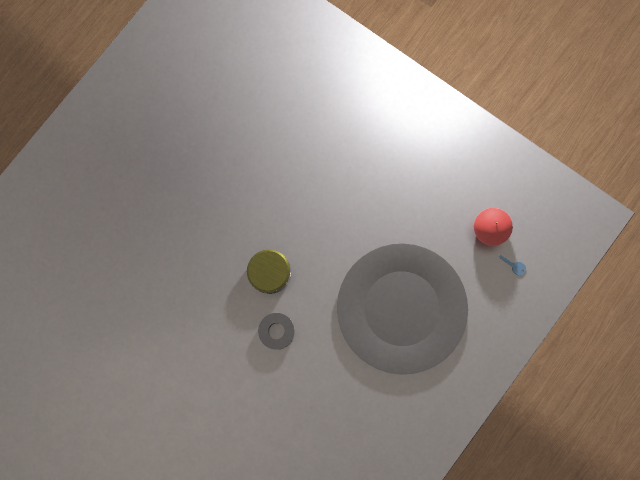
> Compute the depth of the surface at x=385, y=311 in camera coordinates.
That's 4.7 feet.
> Give me the range from the camera to the can near x=269, y=271.
Somewhere near 4.7 feet.
> How far is the plate near x=402, y=309 from where the picture was taken?
I'd estimate 4.7 feet.
> Which one is more distant from the lens: the surface at x=315, y=472 or the surface at x=385, y=17?
The surface at x=385, y=17 is further away.
> What's the z-distance of the surface at x=453, y=336 from the camera?
It's about 4.6 feet away.
> Between the can near x=269, y=271 and the surface at x=87, y=429, what's the distance?
Straight line: 1.5 feet.
> How far does the surface at x=405, y=373 lie from the point of view of this shot?
Roughly 4.6 feet from the viewpoint.
> Need depth of the surface at x=456, y=275 from the camera.
I'd say 4.7 feet.
